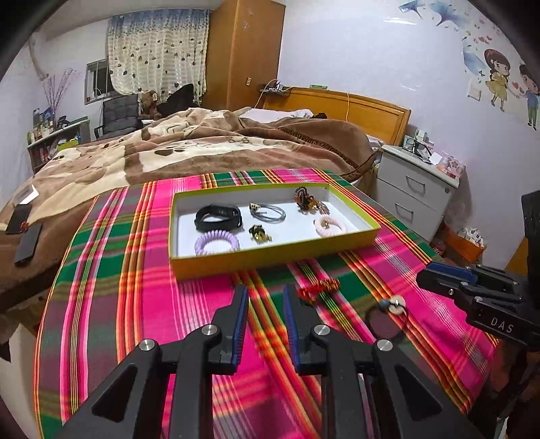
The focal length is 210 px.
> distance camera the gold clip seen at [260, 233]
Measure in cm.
About 26.9 centimetres.
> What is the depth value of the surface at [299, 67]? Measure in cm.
Close to 147.2 centimetres.
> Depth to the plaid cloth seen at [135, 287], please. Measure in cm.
Estimated at 18.8 centimetres.
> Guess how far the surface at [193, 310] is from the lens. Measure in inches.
It's roughly 7.1 inches from the lens.
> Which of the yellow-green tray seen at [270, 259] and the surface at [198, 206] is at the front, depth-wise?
The yellow-green tray seen at [270, 259] is the nearer one.
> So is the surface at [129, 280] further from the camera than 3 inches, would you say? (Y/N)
Y.
